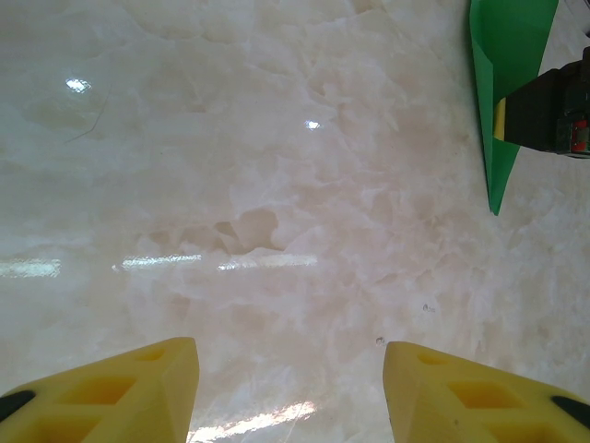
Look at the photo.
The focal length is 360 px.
* **Distance (the surface at x=337, y=298, the plane seen at x=505, y=75) (millimetres):** 239
* **closest between the surface at x=340, y=266 and the plane seen at x=505, y=75:** surface at x=340, y=266
* **the surface at x=572, y=365 camera distance (millimetres):** 388
* **range offset the surface at x=430, y=308 behind the surface at x=337, y=298 (millimetres):** 42
* **depth of the surface at x=390, y=60 (millimetres):** 280
* **the surface at x=462, y=136 camera range (millimetres):** 317
* **the surface at x=350, y=177 depth (from camera) (millimetres):** 256
